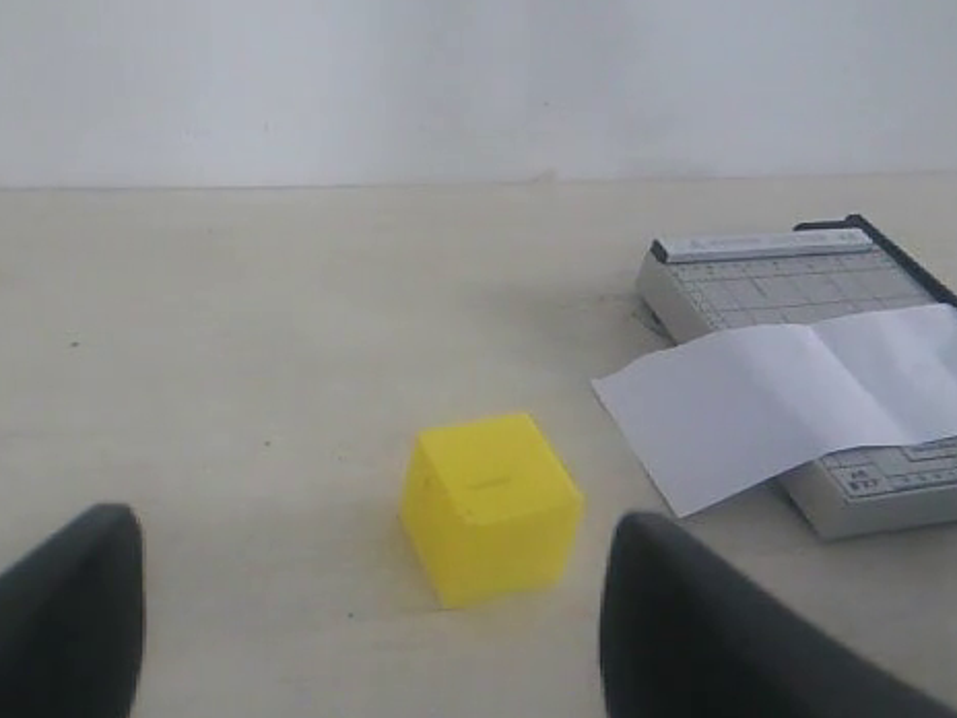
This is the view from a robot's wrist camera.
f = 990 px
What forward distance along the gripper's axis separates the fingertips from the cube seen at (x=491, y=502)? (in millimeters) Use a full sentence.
The along-axis distance from the fingertips to the cube seen at (x=491, y=502) works out to 288 mm.
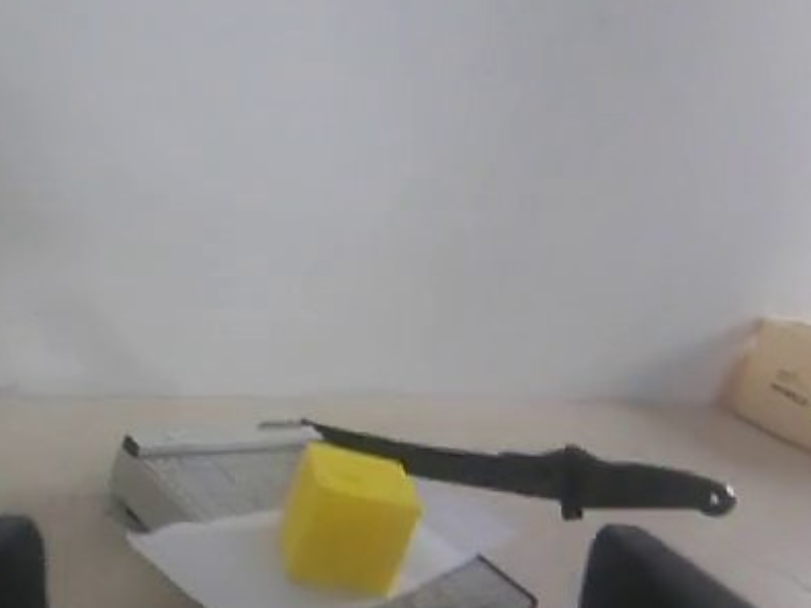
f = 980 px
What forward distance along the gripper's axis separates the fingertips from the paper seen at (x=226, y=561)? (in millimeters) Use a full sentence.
The along-axis distance from the fingertips to the paper seen at (x=226, y=561) works out to 373 mm.
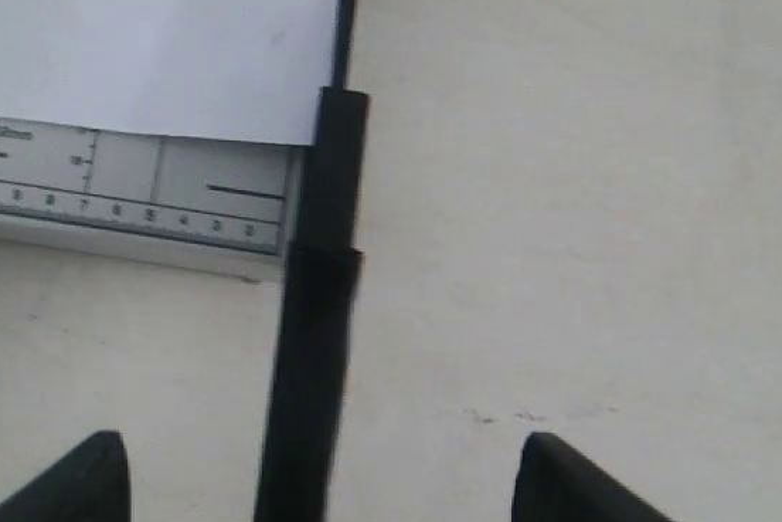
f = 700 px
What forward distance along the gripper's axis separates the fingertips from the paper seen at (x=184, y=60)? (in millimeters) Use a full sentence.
The along-axis distance from the fingertips to the paper seen at (x=184, y=60) works out to 128 mm.
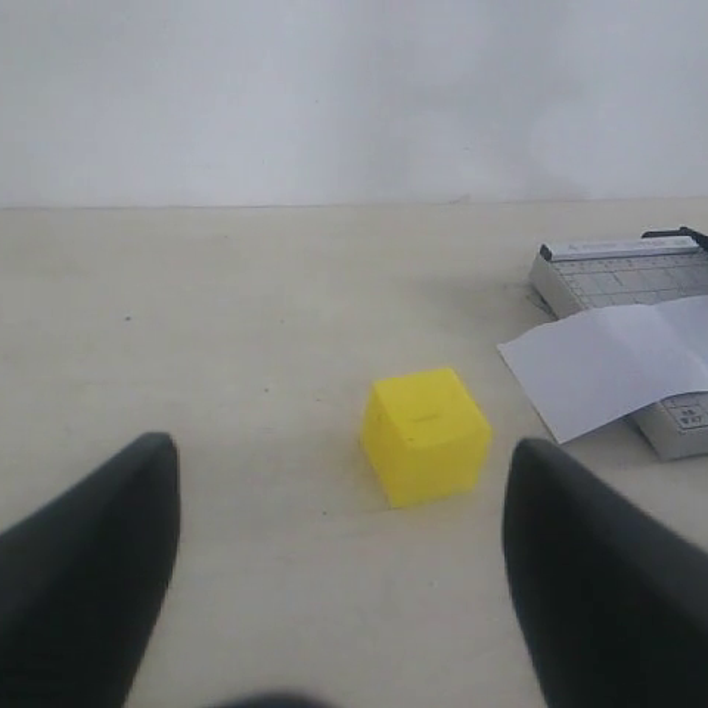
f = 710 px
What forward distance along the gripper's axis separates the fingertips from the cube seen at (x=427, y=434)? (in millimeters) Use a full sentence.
The along-axis distance from the fingertips to the cube seen at (x=427, y=434) works out to 287 mm.
